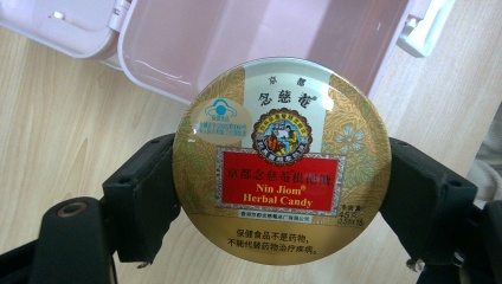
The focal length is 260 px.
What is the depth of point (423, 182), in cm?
7.0
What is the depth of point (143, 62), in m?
0.179
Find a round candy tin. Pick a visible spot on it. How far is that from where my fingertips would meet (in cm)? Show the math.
Where the fingertips would meet: pixel (272, 159), depth ~ 11.4 cm
Round candy tin: pixel (281, 160), depth ~ 8.0 cm
Forward = object depth - fingertip depth = 8.0 - 11.4 = -3.4 cm
Right of the fingertips ~ 0.0 cm
Down from the fingertips ~ -0.2 cm
Total distance = sqrt(forward**2 + right**2 + down**2) = sqrt((-3.4)**2 + 0.0**2 + (-0.2)**2) = 3.4 cm
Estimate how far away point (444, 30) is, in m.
0.252
